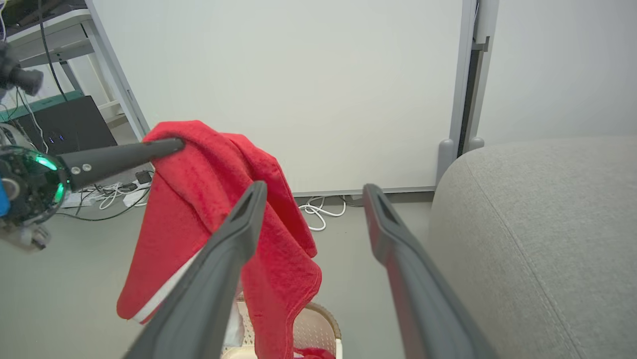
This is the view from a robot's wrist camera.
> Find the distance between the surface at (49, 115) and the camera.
1.365 m.
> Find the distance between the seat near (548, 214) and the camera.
0.254 m.
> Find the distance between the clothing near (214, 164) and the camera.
0.188 m.
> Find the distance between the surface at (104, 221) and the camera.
1.037 m.
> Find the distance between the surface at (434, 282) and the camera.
0.062 m.
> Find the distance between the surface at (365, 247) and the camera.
0.704 m.
